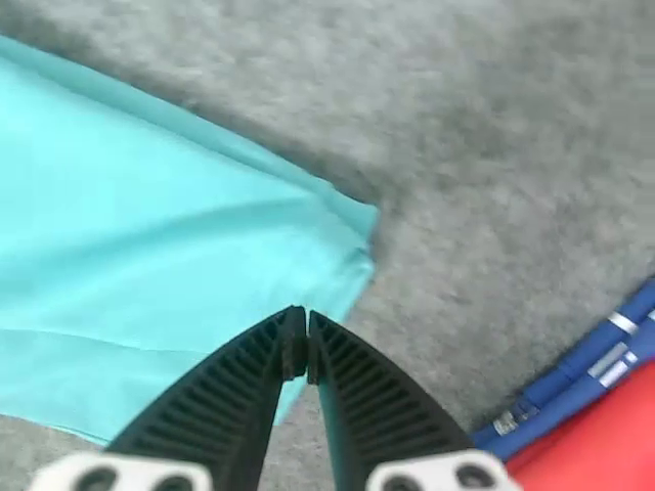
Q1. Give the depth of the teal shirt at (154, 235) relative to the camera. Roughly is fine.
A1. 18 cm

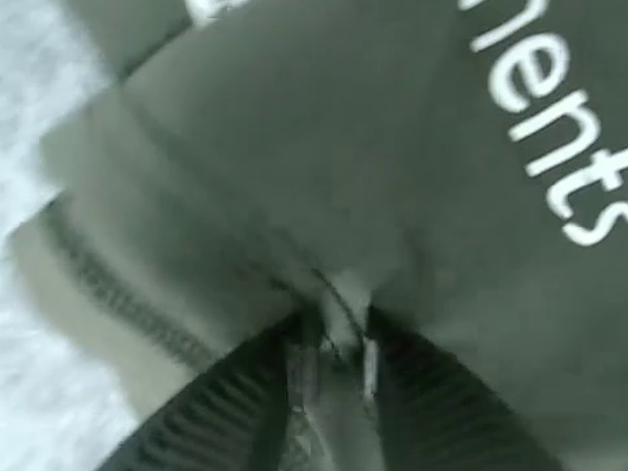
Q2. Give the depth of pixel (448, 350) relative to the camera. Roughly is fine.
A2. 12 cm

